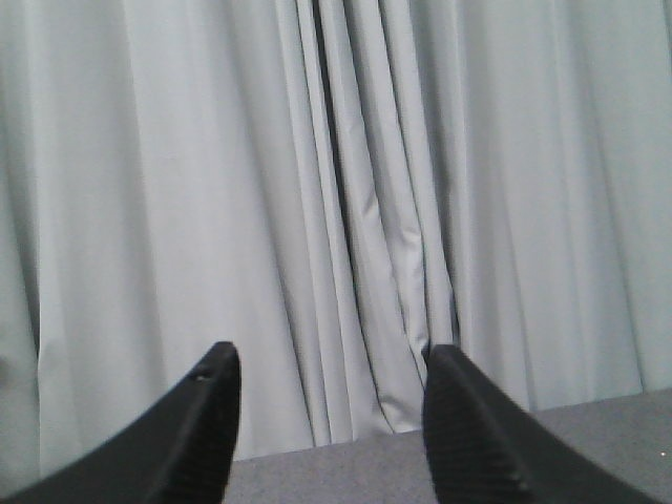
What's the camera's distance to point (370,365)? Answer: 780 millimeters
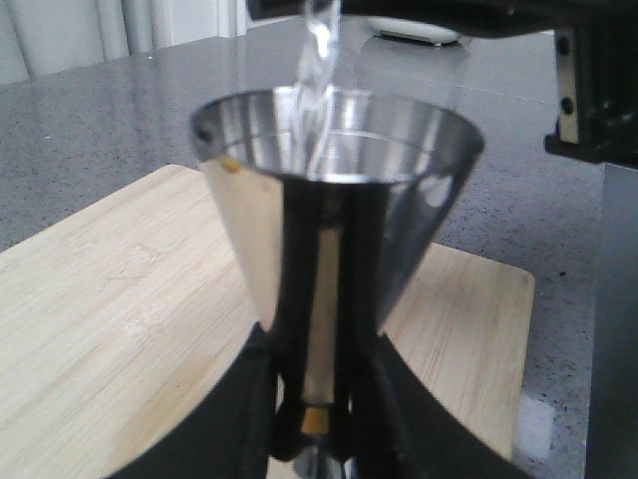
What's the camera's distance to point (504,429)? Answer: 205 millimeters
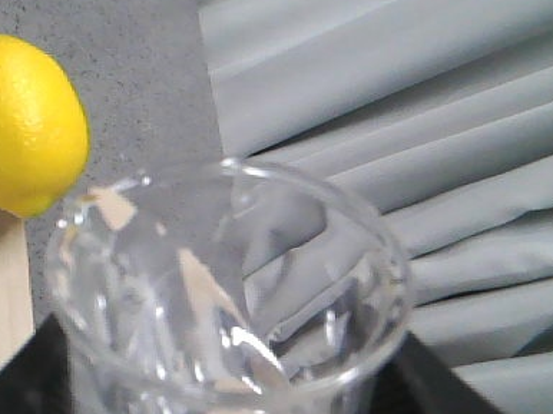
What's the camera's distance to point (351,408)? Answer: 97 millimeters
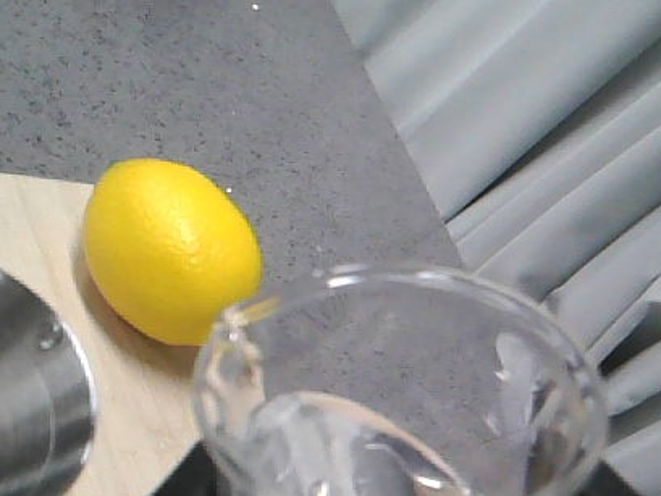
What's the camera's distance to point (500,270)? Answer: 650 millimeters
